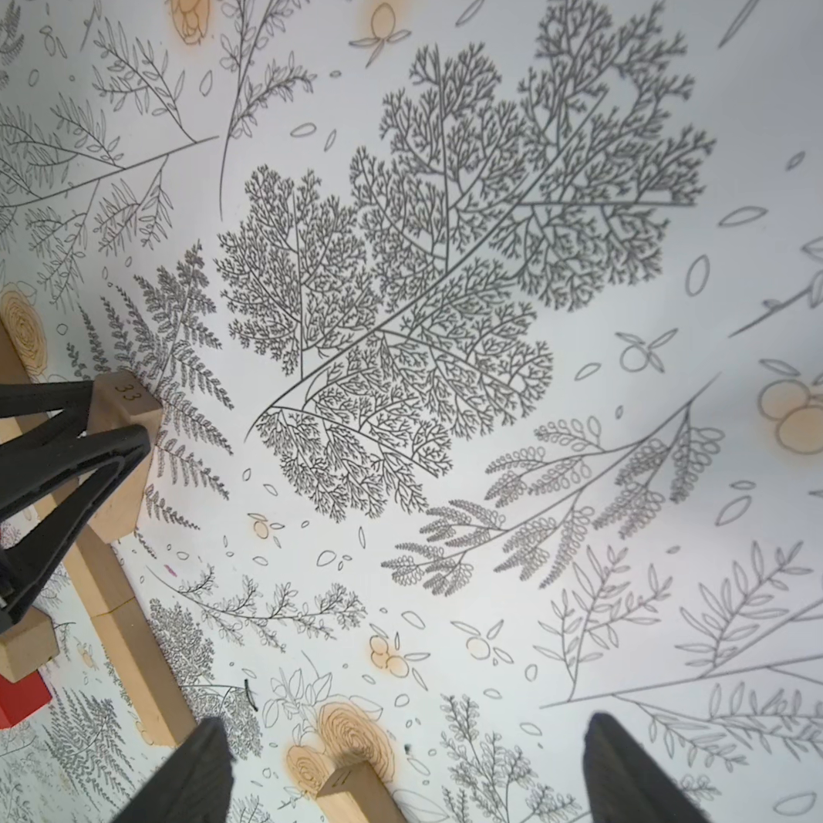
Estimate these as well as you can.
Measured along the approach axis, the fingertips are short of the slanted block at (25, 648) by 178 mm.
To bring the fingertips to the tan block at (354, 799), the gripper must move 19 mm left, 120 mm down and 63 mm forward.
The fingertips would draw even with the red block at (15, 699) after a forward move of 189 mm.
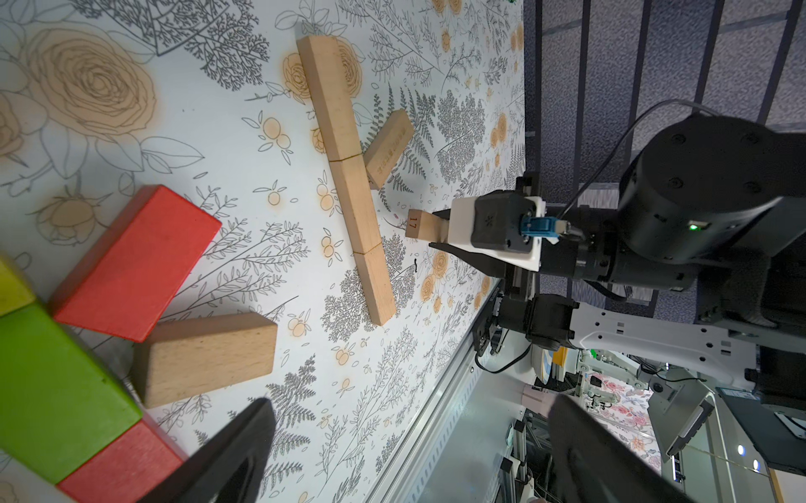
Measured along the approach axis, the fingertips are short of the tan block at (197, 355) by 40 mm.
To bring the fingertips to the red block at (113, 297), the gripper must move 118 mm left, 21 mm up and 31 mm forward.
